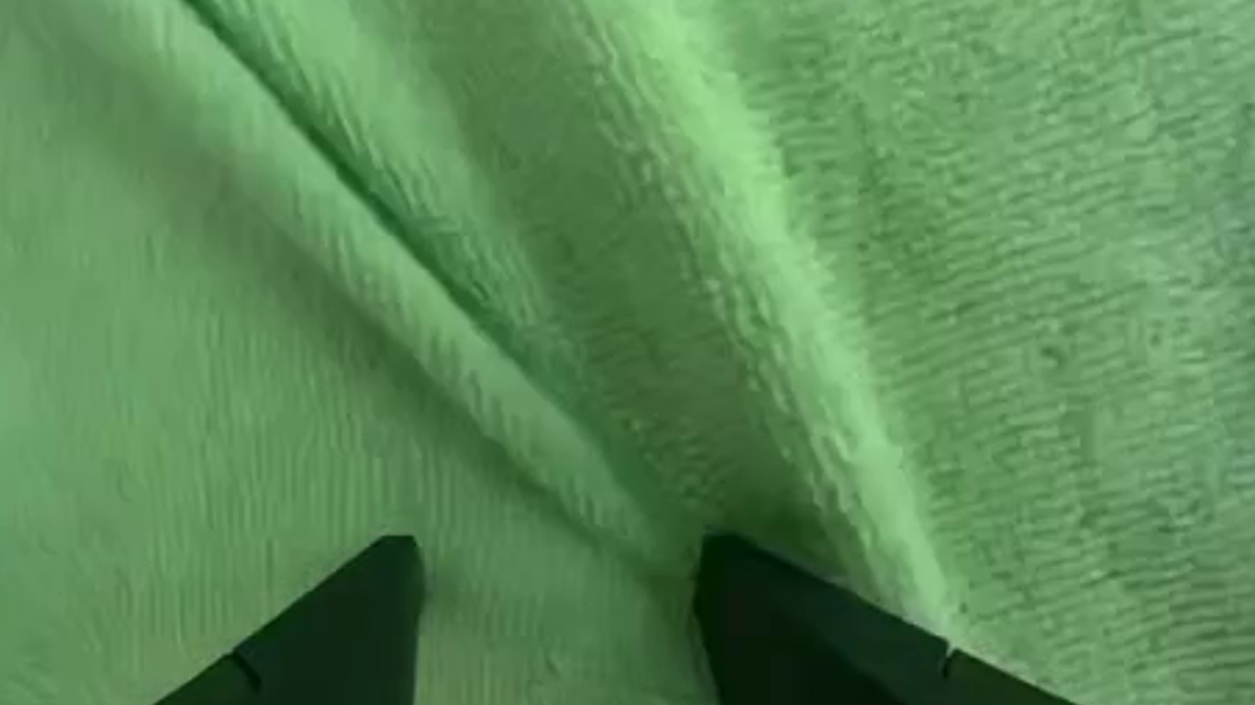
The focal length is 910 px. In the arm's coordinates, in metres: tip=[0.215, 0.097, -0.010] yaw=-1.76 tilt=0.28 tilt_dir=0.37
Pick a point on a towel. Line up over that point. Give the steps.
Towel: pixel (573, 492)
Going straight down, the gripper lands at: (588, 580)
Error right in the picture ≈ -0.001 m
Error up in the picture ≈ 0.012 m
Picture right, in the arm's axes = (cos(yaw), sin(yaw)) = (cos(-1.76), sin(-1.76)) = (-0.188, -0.982)
Picture up, in the arm's axes = (-sin(yaw), cos(yaw)) = (0.982, -0.188)
Move = error right × picture right + error up × picture up = -0.001 × (-0.188, -0.982) + 0.012 × (0.982, -0.188) = (0.012, -0.001) m
Goal = tip + move = (0.215, 0.097) + (0.012, -0.001) = (0.227, 0.096) m
Length of the move = √(0.012² + (-0.001)²) = 0.012 m
Lined up before moving (within 0.02 m)? 0.012 < 0.02, so yes
